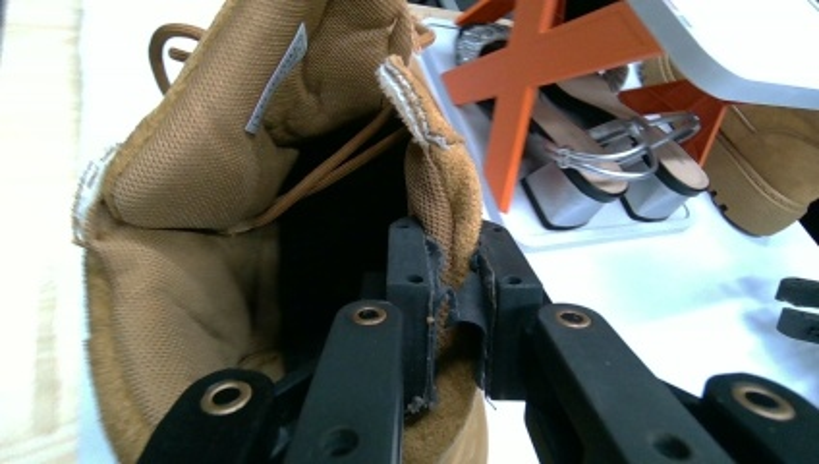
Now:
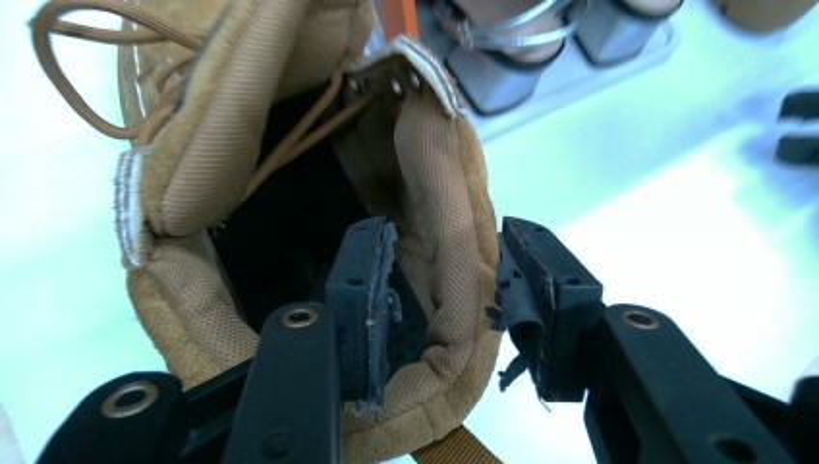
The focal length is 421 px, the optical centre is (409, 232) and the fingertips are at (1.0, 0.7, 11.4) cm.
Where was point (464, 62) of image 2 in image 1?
[542, 179]
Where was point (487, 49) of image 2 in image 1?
[574, 169]
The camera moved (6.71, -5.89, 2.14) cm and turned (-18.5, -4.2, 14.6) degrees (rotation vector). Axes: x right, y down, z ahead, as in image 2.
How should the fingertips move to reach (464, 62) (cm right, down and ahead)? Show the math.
Same point in image 1: (542, 179)
Lens distortion: small
Corrected for the turn = (542, 179) rotated by (18.5, 4.2, -14.6) degrees = (555, -15)
Shift in x = 555 - 464 = 91 px
Pixels from centre = 555 - 409 = 146 px
Depth = (focal length × move right - pixels from centre × move ahead) / shift = (421 × 6.71 - 146 × 2.14) / 91 = (2824.91 - 312.44) / 91 = 2512.47 / 91 = 27.6 cm
Right of the camera = (x - centre x) × depth / focal length = (464 - 409) × 27.6 / 421 = 3.6 cm
Down from the camera = (y - centre y) × depth / focal length = (62 - 232) × 27.6 / 421 = -11.1 cm
Offset = (right, down, depth) - fingertips = (3.6, -11.1, 27.6) - (1.0, 0.7, 11.4) = (2.6, -11.8, 16.2) cm
Between the fingers? no
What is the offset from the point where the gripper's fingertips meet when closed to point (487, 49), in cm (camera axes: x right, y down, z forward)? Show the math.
Same point in image 1: (574, 169)
Lens distortion: small
Corrected for the turn = (574, 169) rotated by (18.5, 4.2, -14.6) degrees = (591, -39)
Shift in x = 591 - 487 = 104 px
Pixels from centre = 591 - 409 = 182 px
Depth = (focal length × move right - pixels from centre × move ahead) / shift = (421 × 6.71 - 182 × 2.14) / 104 = (2824.91 - 389.48) / 104 = 2435.43 / 104 = 23.4 cm
Right of the camera = (x - centre x) × depth / focal length = (487 - 409) × 23.4 / 421 = 4.3 cm
Down from the camera = (y - centre y) × depth / focal length = (49 - 232) × 23.4 / 421 = -10.2 cm
Offset = (right, down, depth) - fingertips = (4.3, -10.2, 23.4) - (1.0, 0.7, 11.4) = (3.3, -10.9, 12.0) cm
Between the fingers? no
